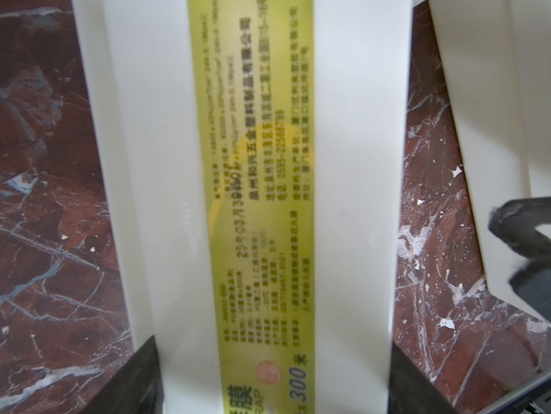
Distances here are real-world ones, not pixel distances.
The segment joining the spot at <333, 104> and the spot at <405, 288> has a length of two hundred forty-five millimetres.
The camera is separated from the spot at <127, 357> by one hundred seventy-three millimetres.
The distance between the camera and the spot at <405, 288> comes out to two hundred fifty-eight millimetres.
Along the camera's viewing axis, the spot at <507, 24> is one hundred fifty-six millimetres out.
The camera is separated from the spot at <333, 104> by sixty-four millimetres.
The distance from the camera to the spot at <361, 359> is seventy-six millimetres.
